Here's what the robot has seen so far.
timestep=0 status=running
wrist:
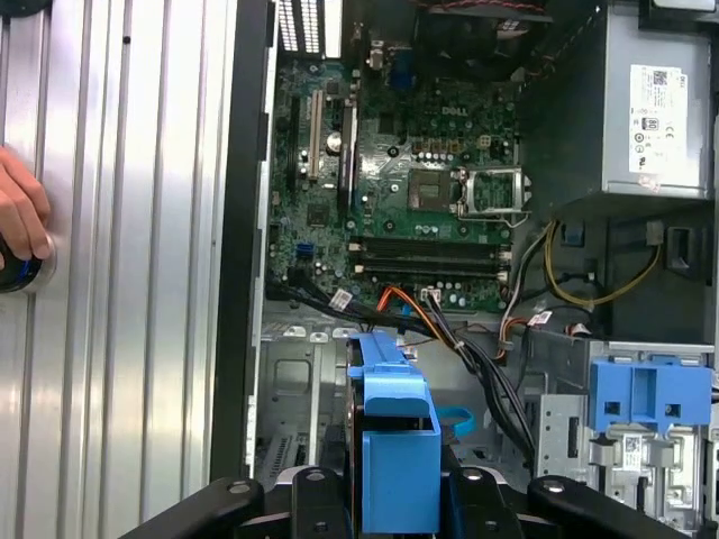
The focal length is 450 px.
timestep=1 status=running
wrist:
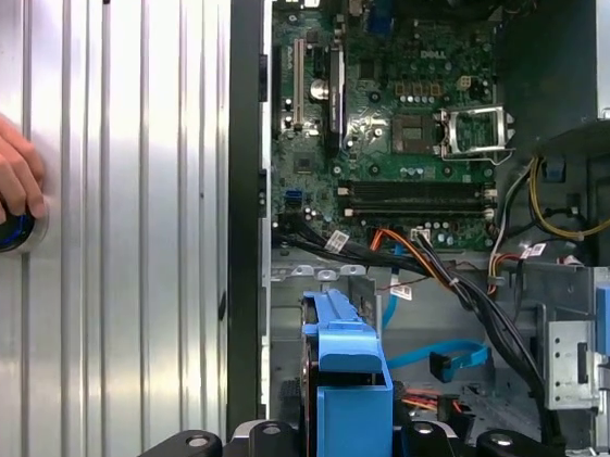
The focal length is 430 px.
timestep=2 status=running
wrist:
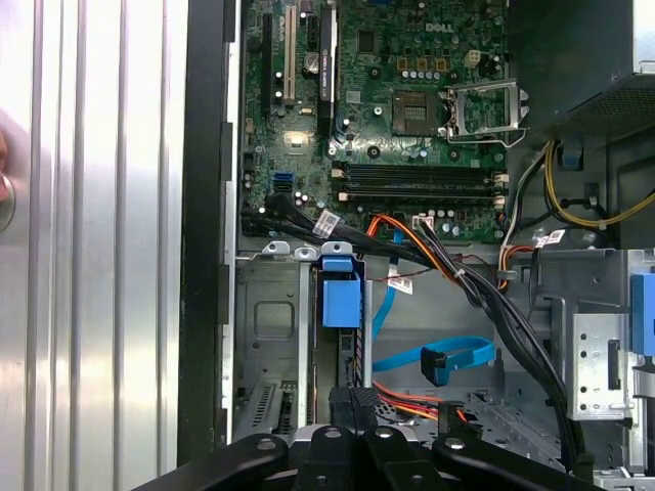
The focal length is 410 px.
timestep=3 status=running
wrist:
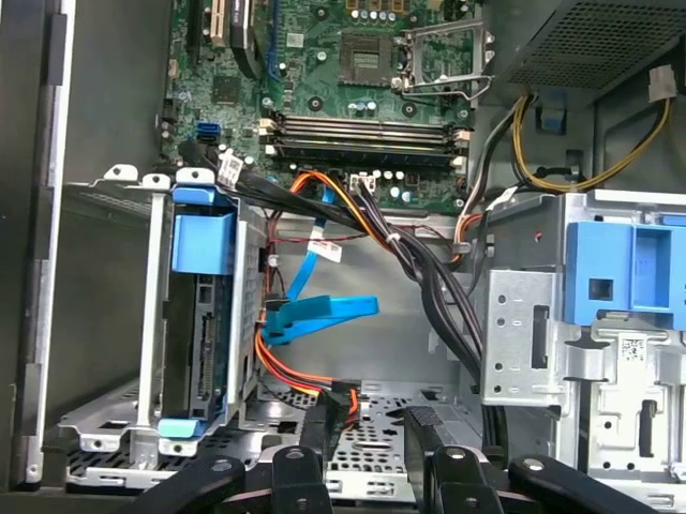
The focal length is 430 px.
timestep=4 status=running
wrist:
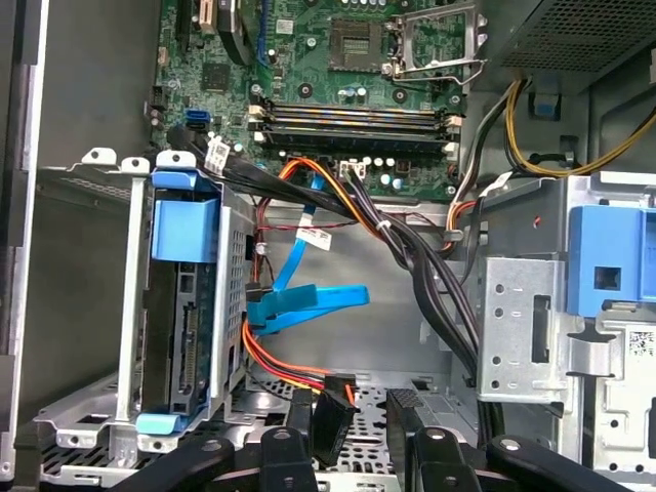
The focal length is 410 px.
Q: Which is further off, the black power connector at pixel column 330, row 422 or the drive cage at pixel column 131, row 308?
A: The drive cage.
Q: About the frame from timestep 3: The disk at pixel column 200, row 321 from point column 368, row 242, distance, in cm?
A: 18.7 cm.
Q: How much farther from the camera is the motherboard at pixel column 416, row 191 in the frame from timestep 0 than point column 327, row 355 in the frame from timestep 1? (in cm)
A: 32.8 cm.
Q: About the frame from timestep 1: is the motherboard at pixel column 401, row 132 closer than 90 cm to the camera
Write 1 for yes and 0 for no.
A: 1
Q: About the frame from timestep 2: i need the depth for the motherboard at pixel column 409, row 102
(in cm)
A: 37.6 cm.
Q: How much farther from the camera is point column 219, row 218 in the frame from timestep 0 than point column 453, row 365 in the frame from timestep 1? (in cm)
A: 20.3 cm.
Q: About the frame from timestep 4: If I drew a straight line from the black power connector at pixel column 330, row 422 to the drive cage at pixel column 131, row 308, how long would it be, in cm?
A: 9.9 cm.
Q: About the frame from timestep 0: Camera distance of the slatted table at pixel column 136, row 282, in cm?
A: 45.1 cm.
